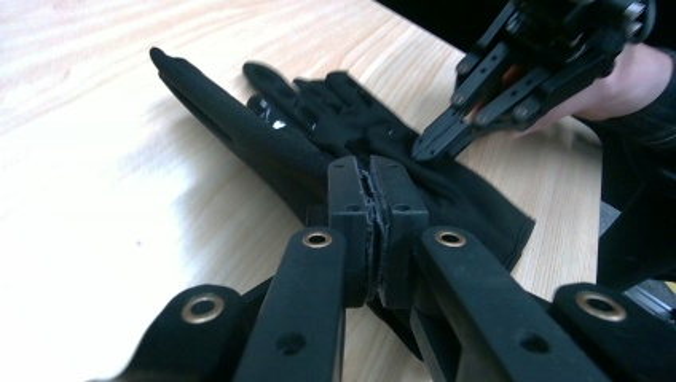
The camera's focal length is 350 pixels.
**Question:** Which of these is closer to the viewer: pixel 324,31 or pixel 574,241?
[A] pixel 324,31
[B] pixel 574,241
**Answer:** B

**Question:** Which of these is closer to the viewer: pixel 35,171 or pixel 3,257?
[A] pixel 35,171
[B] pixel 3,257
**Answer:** B

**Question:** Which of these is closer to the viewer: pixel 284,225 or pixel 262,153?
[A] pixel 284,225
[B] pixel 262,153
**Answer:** B

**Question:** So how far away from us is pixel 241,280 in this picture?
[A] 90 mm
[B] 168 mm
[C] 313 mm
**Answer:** B

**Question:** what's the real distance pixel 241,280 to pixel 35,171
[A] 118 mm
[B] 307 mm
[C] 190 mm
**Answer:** A

